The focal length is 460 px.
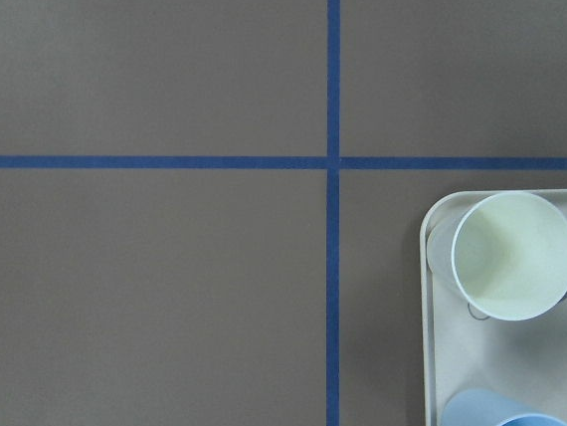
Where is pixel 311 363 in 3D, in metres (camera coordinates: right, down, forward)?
(0.022, 0.117, 0.358)

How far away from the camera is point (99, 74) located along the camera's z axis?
369 mm

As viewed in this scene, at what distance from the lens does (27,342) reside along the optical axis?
1.171ft

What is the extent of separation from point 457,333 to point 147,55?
328mm

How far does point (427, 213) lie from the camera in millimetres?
360

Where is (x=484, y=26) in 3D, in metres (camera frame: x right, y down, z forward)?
(0.162, -0.150, 0.375)

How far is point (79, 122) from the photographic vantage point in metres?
0.367

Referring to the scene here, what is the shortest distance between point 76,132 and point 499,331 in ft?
1.205

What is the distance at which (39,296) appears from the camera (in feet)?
1.178

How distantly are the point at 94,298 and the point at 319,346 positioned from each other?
0.180m

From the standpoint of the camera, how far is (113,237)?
362 millimetres

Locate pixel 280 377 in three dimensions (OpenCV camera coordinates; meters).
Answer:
(-0.003, 0.128, 0.358)

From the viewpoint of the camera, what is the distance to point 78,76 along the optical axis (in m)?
0.369

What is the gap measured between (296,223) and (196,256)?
3.27 inches

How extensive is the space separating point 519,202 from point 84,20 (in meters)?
0.350

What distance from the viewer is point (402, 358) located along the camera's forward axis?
359 millimetres

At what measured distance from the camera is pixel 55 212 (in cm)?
36.3

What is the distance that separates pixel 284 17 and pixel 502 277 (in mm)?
261
